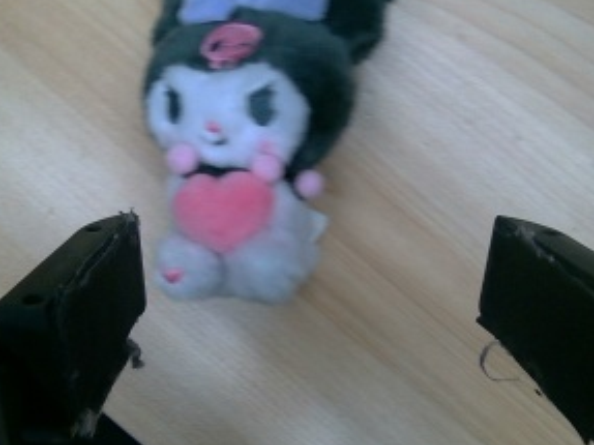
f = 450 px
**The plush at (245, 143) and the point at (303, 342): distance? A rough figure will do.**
Roughly 89 millimetres.

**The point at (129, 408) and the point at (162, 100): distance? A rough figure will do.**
Roughly 127 millimetres.

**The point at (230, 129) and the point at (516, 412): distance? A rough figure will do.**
Roughly 160 millimetres.

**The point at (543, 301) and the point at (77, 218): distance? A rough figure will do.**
Roughly 170 millimetres.

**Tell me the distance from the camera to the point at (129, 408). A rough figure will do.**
Its depth is about 185 millimetres.

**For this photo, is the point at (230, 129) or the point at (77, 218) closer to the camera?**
The point at (230, 129).

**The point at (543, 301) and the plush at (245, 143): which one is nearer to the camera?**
The point at (543, 301) is the nearer one.

